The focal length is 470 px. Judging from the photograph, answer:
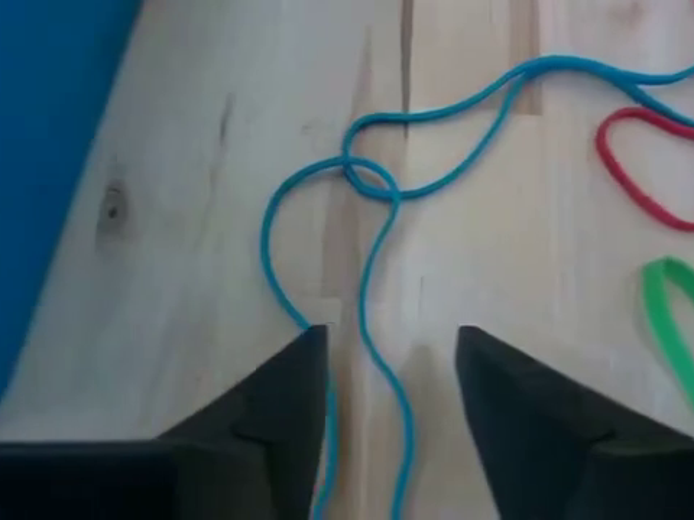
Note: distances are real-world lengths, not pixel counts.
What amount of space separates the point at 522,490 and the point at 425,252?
0.074 m

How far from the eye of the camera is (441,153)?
5.67 inches

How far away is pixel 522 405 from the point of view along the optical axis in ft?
0.239

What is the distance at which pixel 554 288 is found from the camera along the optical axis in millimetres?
135

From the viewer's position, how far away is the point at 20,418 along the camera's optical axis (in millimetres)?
121

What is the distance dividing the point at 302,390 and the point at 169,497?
0.039 meters

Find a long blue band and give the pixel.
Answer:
[370, 189]

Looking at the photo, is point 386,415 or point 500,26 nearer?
point 386,415

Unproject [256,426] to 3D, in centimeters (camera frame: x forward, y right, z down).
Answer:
(6.1, -1.2, 2.2)

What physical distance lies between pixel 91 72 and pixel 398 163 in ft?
0.295

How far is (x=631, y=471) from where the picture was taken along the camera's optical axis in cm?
5.0

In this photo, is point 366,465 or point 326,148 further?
point 326,148

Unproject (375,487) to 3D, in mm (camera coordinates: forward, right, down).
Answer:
(121, 7, 59)

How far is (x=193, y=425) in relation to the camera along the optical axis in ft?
0.202

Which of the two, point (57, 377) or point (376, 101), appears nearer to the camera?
point (57, 377)

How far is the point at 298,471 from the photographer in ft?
0.237

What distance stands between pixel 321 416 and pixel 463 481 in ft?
0.181

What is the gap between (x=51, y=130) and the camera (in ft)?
0.382
